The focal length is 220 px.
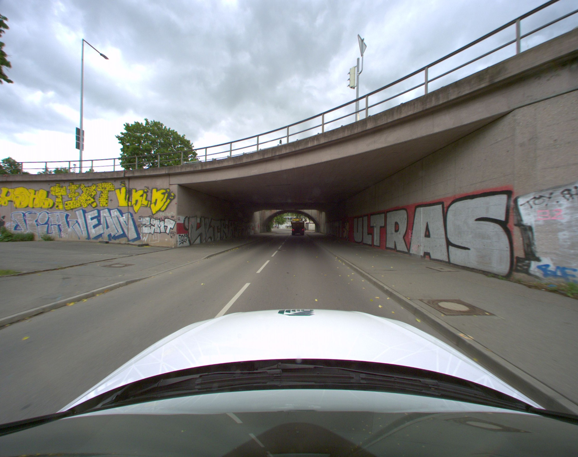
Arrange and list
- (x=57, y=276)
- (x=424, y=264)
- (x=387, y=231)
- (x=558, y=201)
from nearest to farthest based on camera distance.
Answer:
1. (x=558, y=201)
2. (x=57, y=276)
3. (x=424, y=264)
4. (x=387, y=231)

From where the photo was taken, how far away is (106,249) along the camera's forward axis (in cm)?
1301

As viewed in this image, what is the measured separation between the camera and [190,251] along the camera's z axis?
44.1 feet

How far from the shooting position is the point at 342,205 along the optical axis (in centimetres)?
2690

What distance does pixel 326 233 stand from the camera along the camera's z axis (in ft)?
132

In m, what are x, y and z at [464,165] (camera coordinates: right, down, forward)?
(5.80, -2.06, 7.30)

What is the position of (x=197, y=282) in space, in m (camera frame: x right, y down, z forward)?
(-2.84, 1.61, 6.40)

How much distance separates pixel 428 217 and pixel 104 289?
448 inches

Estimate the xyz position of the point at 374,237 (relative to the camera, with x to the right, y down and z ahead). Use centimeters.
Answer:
(588, 72, 1562)

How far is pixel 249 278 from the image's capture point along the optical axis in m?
6.87

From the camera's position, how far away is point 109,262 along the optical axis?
357 inches

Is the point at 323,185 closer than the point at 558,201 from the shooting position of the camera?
No

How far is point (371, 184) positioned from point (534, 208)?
35.6 feet

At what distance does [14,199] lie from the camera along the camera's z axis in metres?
17.4

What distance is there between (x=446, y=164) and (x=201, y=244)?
1724cm

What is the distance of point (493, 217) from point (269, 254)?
401 inches

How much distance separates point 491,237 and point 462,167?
2.56 metres

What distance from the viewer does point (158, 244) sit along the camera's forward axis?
15480 mm

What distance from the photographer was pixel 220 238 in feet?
78.2

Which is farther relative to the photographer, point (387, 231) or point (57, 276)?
point (387, 231)

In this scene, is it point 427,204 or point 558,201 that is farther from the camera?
point 427,204

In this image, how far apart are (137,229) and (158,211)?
2.32 meters

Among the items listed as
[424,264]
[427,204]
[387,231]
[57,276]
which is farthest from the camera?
[387,231]
